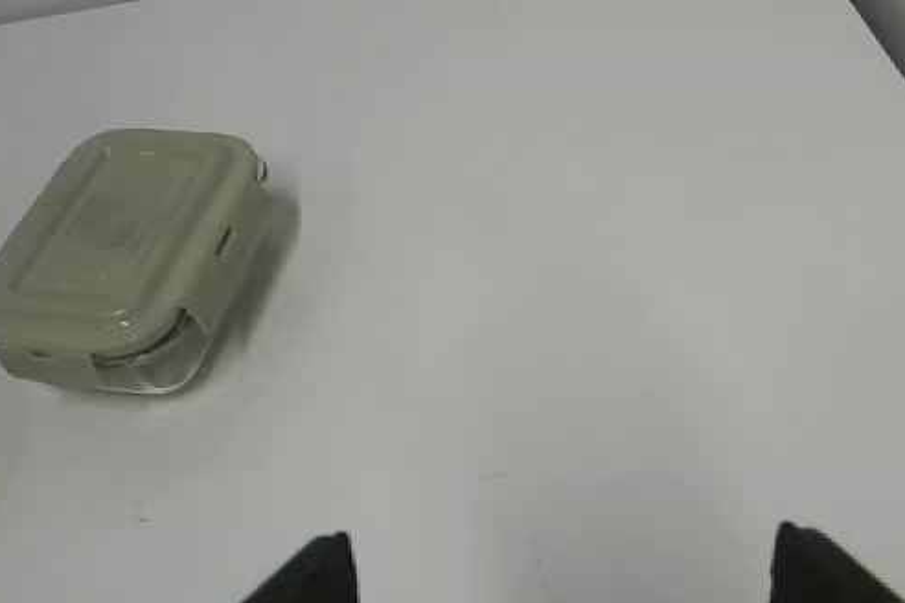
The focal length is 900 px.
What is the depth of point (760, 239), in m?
0.465
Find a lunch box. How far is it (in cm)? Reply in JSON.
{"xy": [124, 258], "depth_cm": 39.4}
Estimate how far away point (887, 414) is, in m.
0.398
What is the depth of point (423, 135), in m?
0.532
